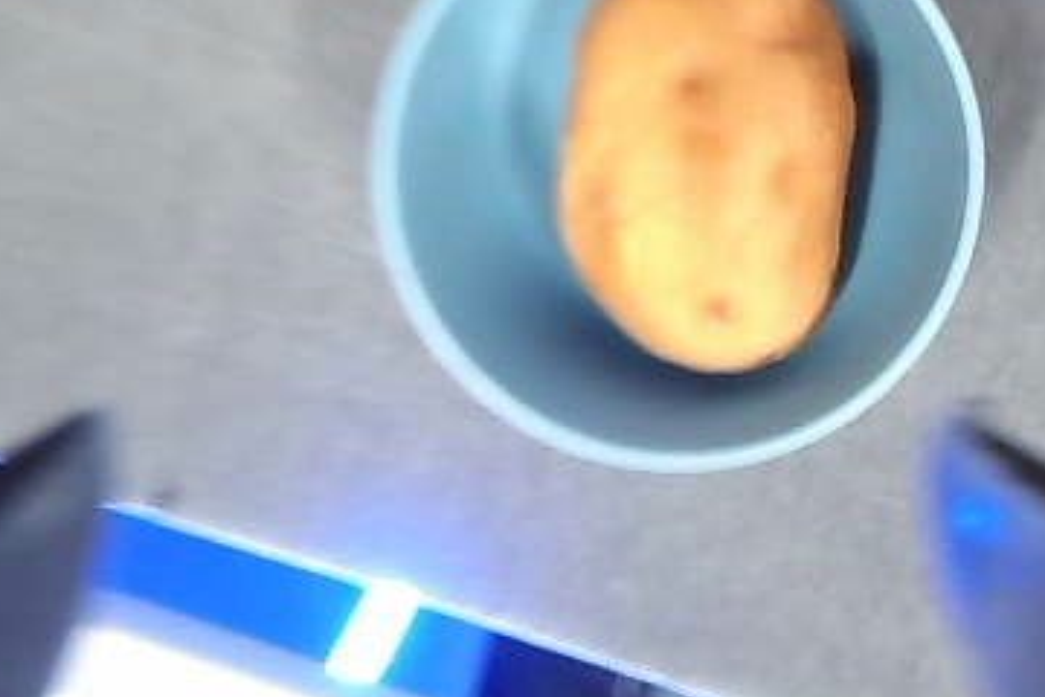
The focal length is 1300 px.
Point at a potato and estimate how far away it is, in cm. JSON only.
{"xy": [706, 143], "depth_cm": 25.5}
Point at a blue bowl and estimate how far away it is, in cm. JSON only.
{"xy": [474, 85], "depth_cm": 28.9}
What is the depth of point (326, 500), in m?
0.328
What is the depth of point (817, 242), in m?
0.265
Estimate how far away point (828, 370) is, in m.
0.275
